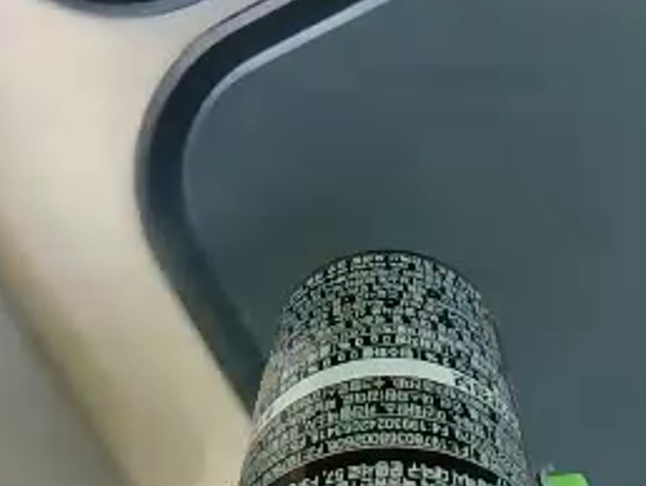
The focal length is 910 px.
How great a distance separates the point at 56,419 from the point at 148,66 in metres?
0.14

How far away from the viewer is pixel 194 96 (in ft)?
0.94

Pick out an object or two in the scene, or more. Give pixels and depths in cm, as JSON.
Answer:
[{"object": "can", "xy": [379, 452], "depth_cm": 12.5}]

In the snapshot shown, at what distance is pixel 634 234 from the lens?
0.967 feet

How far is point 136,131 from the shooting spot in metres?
0.29

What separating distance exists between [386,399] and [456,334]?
0.089 ft

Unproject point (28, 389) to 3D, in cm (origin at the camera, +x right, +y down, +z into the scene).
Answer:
(-11.0, 5.4, 32.5)

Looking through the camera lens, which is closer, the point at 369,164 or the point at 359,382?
the point at 359,382

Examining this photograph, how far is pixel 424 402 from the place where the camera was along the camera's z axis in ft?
0.45

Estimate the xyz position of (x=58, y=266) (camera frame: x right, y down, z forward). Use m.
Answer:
(-0.093, 0.008, 0.312)

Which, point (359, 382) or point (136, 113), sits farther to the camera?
point (136, 113)

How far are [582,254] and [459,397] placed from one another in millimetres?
172

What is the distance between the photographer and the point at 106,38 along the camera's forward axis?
0.936ft

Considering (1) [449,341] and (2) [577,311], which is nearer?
(1) [449,341]

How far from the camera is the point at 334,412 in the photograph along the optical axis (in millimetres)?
139

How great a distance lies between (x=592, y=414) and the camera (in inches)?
12.50

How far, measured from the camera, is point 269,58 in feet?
0.93

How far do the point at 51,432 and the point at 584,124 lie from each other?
8.77 inches
